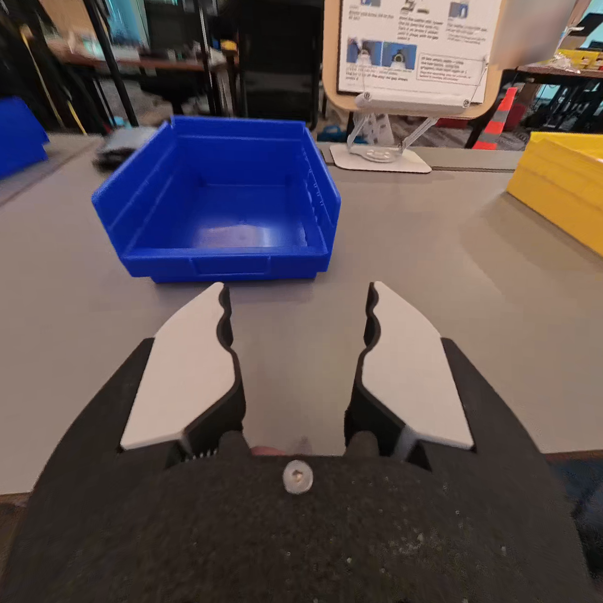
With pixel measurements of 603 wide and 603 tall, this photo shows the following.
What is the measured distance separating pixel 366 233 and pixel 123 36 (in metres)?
4.764

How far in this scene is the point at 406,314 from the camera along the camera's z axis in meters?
0.100

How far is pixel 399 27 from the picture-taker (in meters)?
0.436

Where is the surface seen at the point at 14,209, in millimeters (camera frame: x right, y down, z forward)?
(-431, -139, 380)

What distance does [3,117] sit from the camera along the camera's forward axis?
448mm

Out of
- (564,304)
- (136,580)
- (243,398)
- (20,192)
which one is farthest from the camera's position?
(20,192)

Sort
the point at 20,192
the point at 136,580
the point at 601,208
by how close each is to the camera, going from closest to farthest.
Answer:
1. the point at 136,580
2. the point at 601,208
3. the point at 20,192

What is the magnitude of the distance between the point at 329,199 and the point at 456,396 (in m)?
0.230

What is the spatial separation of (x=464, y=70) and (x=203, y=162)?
0.505m

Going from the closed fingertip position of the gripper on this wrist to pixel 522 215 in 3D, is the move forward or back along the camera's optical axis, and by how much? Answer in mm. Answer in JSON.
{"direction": "forward", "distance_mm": 313}

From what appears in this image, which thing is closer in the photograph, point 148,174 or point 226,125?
point 148,174

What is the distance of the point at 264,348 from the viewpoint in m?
0.237

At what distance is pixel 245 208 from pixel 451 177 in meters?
0.474

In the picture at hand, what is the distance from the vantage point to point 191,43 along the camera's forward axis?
2.374 meters

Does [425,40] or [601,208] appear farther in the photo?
[425,40]

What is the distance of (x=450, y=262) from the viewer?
1.139 ft

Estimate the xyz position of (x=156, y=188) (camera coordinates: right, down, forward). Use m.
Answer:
(-0.181, -0.141, 0.316)

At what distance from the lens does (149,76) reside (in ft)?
6.583

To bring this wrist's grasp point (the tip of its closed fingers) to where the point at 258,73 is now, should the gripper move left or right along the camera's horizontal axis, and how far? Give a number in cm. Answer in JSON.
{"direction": "left", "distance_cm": 25.1}

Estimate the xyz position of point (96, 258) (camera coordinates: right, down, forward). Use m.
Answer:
(-0.252, -0.053, 0.312)

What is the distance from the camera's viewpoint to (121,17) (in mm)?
3234

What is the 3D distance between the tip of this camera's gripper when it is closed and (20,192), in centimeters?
58.0

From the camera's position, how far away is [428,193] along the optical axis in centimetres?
49.9

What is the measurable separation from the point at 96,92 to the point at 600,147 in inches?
124.96

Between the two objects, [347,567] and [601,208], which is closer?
[347,567]

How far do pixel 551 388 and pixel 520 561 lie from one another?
0.265m

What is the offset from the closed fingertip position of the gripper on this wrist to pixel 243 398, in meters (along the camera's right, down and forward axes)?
(-0.016, 0.039, -0.066)
